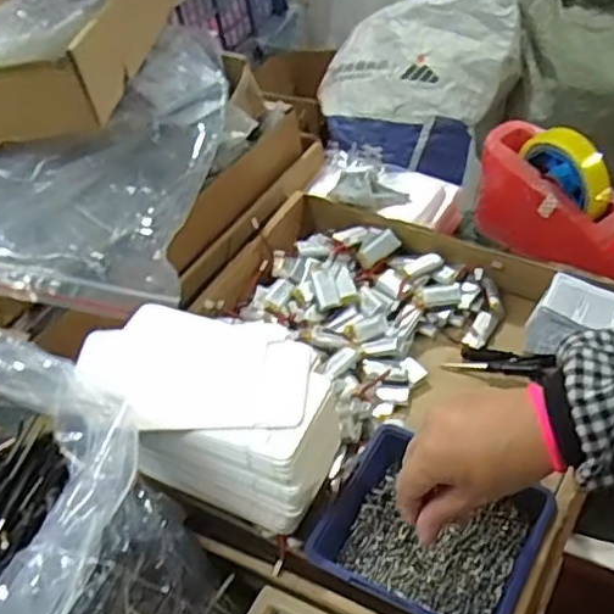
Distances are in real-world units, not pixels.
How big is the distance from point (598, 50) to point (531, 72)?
0.441ft

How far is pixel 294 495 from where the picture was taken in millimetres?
466

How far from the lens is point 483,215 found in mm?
730

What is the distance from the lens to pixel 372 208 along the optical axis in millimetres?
735

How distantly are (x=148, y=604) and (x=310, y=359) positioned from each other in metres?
0.19

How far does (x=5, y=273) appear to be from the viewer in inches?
22.06

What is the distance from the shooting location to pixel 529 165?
66.2cm

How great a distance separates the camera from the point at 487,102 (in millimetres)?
1424

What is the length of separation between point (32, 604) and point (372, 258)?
1.454 ft

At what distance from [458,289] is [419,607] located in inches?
12.31

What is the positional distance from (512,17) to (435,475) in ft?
4.01

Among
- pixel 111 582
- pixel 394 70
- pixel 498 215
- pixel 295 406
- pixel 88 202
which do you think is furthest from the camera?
pixel 394 70

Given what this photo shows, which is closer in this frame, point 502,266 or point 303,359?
point 303,359

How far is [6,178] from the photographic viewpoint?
604 millimetres

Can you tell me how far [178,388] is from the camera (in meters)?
0.50

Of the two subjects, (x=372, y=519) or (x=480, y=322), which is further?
(x=480, y=322)

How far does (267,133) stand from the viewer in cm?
79.5

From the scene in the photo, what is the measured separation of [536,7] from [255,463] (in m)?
1.25

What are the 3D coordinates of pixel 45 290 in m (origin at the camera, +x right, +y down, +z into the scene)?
(-0.192, -0.010, 0.556)

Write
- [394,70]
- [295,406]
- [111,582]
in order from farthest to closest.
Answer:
[394,70], [295,406], [111,582]

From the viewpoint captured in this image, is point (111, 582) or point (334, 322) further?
point (334, 322)

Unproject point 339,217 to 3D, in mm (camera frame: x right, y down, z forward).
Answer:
(35, -90, 748)

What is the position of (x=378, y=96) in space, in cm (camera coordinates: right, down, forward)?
(14.0, -39.5, 139.5)
